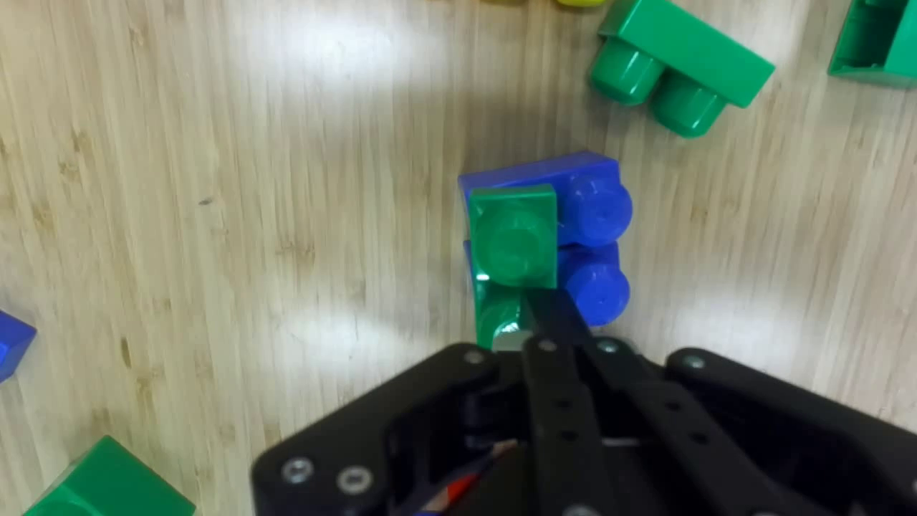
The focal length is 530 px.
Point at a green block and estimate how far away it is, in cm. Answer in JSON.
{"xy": [667, 51], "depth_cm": 20.7}
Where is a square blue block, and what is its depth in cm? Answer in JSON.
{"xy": [581, 174], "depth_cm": 19.8}
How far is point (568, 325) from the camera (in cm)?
14.1
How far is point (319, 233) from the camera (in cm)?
25.1
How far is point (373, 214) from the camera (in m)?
0.25
